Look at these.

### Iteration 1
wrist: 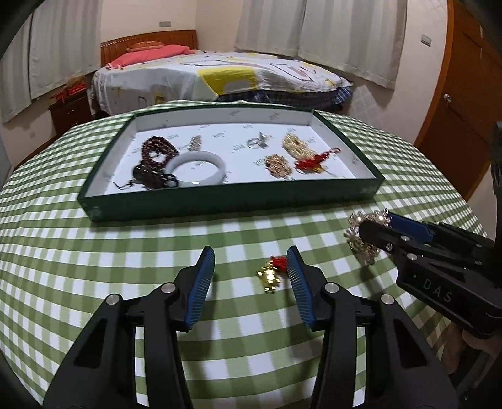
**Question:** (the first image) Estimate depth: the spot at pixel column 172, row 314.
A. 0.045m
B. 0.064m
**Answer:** B


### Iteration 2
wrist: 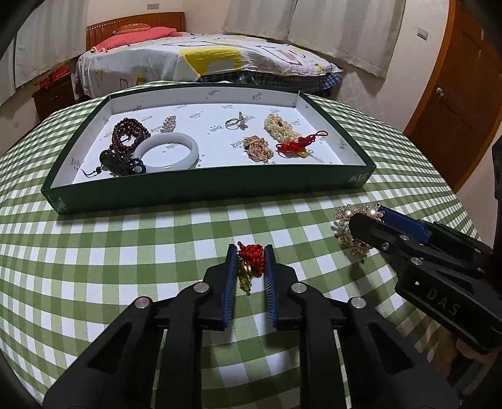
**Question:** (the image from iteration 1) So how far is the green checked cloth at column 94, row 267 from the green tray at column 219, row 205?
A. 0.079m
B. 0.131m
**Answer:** B

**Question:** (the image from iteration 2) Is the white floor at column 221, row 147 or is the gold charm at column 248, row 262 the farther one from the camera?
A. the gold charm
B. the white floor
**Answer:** B

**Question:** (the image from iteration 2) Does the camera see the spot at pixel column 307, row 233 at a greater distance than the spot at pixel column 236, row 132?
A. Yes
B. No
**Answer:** B

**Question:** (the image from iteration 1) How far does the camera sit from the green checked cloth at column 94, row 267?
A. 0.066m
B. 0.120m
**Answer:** B

